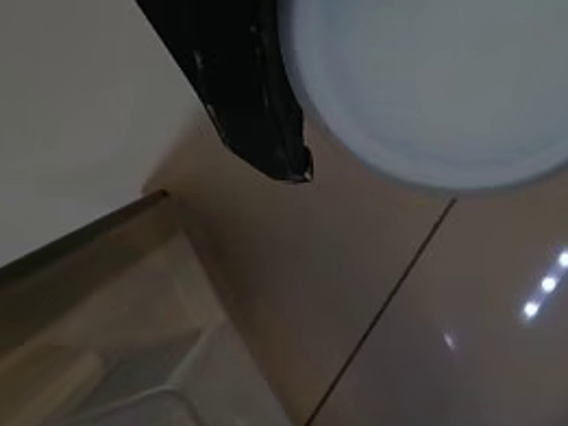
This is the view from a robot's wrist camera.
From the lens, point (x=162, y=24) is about 7.8 centimeters away.
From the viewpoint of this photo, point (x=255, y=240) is 78.5 centimeters away.
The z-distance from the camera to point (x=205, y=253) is 79.4 centimeters.
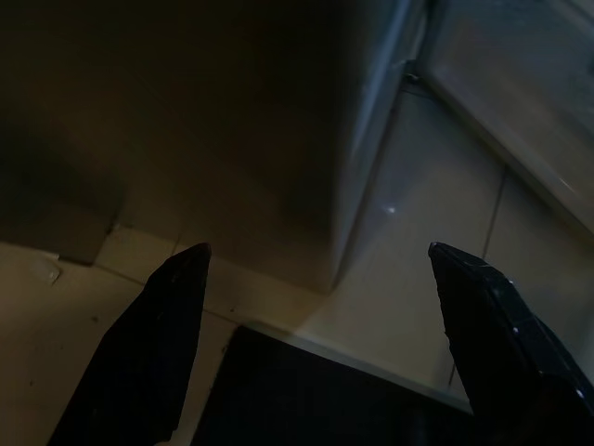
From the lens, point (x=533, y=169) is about 78.7 centimeters away.
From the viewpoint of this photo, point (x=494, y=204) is 78.6 centimeters away.
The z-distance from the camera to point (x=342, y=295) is 76.5 centimeters.
